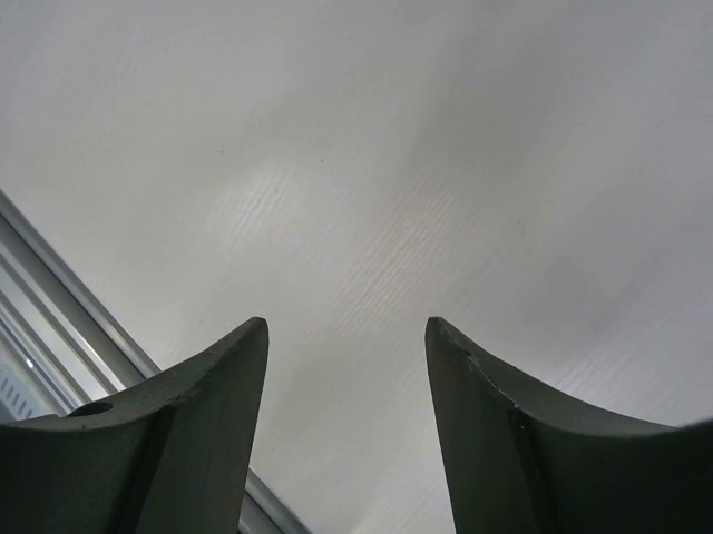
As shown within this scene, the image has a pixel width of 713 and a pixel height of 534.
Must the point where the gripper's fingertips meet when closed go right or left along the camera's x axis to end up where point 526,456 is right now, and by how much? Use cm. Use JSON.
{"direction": "right", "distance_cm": 3.0}

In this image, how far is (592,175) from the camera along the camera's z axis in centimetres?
24.2

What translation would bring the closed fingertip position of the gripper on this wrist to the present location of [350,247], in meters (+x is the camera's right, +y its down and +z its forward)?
(0.000, -0.036, 0.145)

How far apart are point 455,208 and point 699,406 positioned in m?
0.169

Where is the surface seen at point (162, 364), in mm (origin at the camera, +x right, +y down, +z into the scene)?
(-161, 78, 360)

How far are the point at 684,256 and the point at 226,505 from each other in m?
0.248

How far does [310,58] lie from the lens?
297 mm

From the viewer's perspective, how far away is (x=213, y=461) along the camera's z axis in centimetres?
9.2

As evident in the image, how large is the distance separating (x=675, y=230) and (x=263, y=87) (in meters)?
0.273

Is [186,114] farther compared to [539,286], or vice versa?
[186,114]

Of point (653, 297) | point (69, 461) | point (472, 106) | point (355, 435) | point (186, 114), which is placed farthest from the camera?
point (186, 114)

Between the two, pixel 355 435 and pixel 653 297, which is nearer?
pixel 653 297

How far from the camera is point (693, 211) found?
0.741 feet

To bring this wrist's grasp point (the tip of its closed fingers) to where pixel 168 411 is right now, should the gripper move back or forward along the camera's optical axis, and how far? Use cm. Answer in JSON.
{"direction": "back", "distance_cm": 7.5}

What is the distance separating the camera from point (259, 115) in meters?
0.313

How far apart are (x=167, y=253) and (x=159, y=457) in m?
0.312

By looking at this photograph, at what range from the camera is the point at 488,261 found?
264 millimetres

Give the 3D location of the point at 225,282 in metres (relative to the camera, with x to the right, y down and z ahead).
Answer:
(-0.099, 0.009, 0.332)

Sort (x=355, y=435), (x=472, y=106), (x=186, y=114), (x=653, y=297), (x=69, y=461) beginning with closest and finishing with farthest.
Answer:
(x=69, y=461), (x=653, y=297), (x=472, y=106), (x=355, y=435), (x=186, y=114)

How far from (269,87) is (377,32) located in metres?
0.084

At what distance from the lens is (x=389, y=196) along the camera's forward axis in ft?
0.928

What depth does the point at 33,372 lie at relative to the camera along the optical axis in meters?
0.416

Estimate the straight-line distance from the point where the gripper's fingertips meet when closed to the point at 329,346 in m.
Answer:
0.159

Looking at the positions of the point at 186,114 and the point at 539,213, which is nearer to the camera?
the point at 539,213

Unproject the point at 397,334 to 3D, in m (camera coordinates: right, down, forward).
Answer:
(0.027, 0.042, 0.286)

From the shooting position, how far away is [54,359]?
0.405 metres

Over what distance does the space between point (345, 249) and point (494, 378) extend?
0.210m
